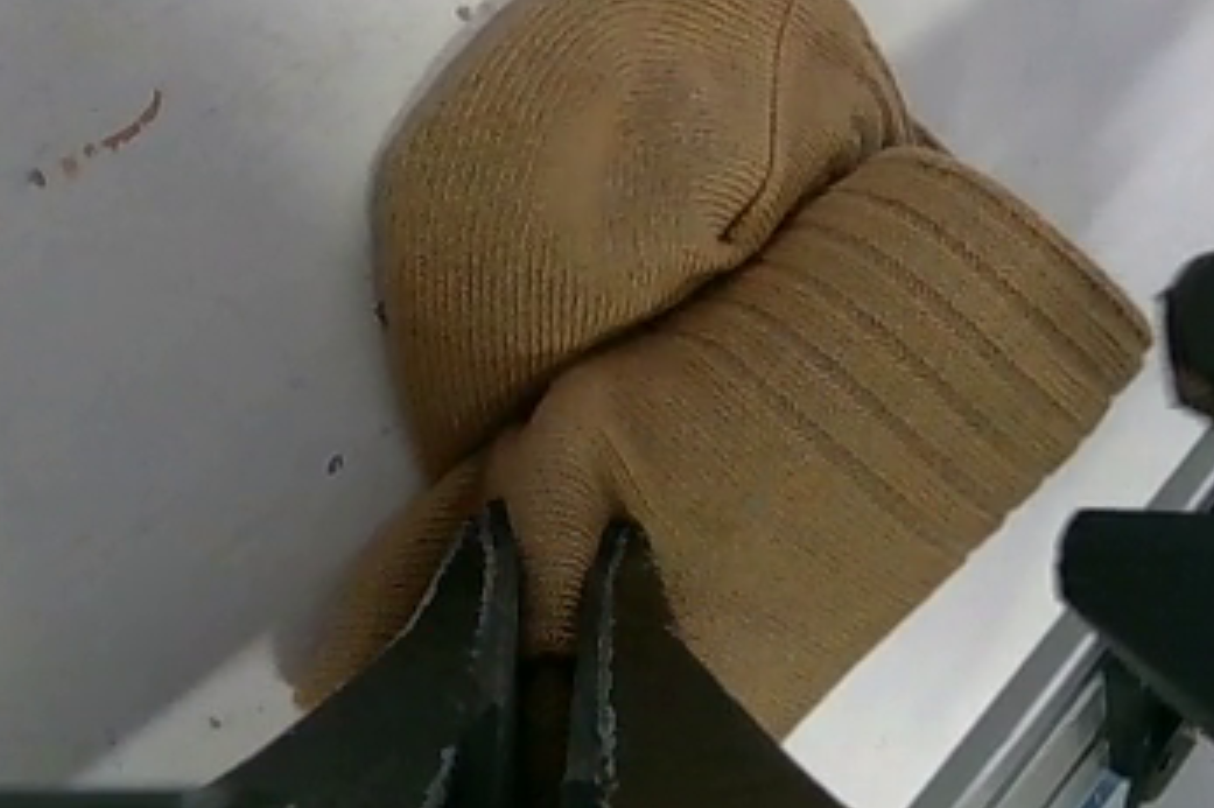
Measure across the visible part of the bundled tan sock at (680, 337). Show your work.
Actual size ≈ 9.9 cm
Opposite edges: (312, 694), (908, 117)
Size in the image = sqrt((908 - 312)^2 + (694 - 117)^2) = 830 px
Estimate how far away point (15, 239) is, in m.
0.115
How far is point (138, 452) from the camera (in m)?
0.130
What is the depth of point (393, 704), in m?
0.093
